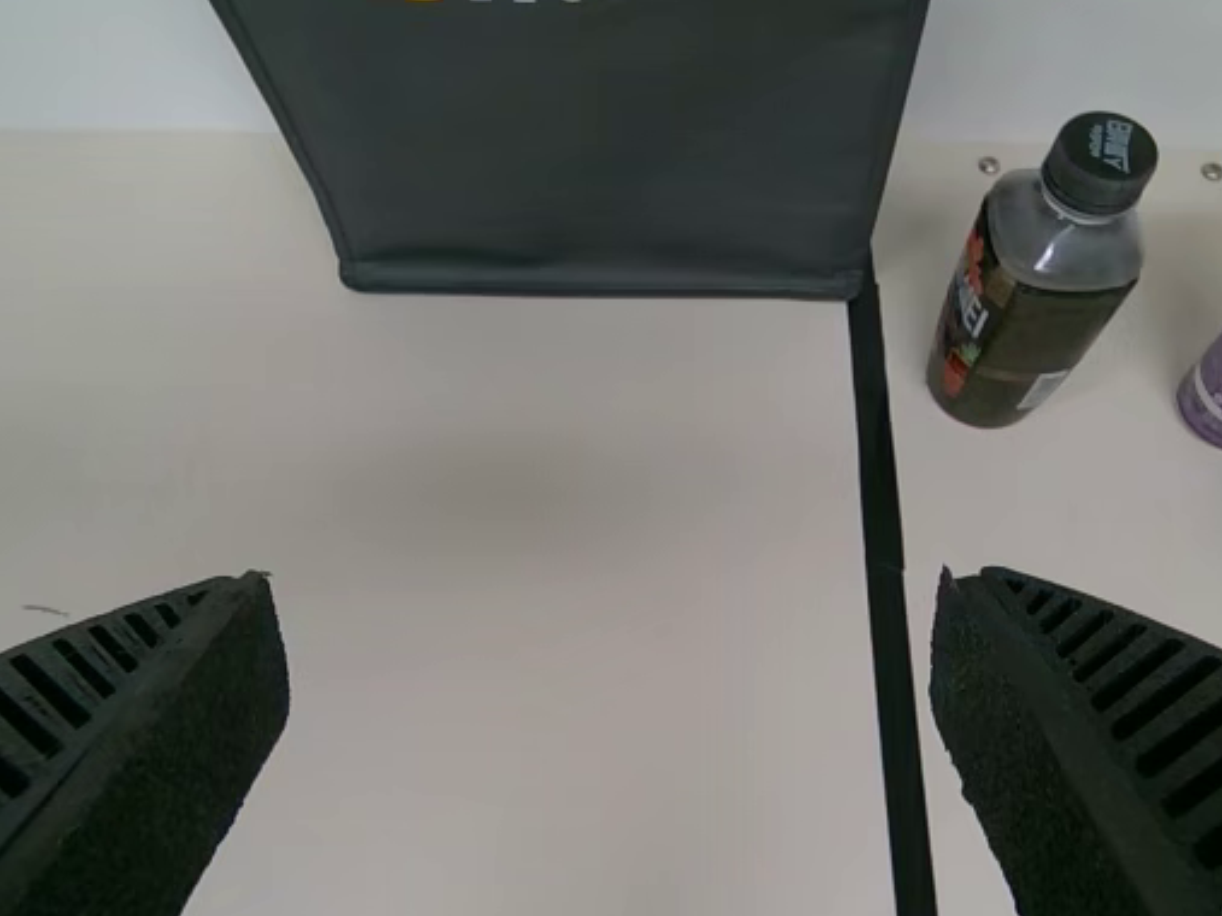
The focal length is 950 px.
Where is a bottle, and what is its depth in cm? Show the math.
Pixel: (1052, 249)
Edges: (968, 239), (1122, 300)
Apparent span = sqrt((1122 - 968)^2 + (300 - 239)^2) = 166 px
Actual span ≈ 7.3 cm
Depth = focal length * actual span / apparent span = 950 * 7.3 / 166 = 41.8 cm
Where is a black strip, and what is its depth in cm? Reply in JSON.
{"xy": [876, 442], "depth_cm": 50.7}
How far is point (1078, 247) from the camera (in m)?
0.393
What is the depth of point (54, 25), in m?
0.528
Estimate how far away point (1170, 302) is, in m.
0.557
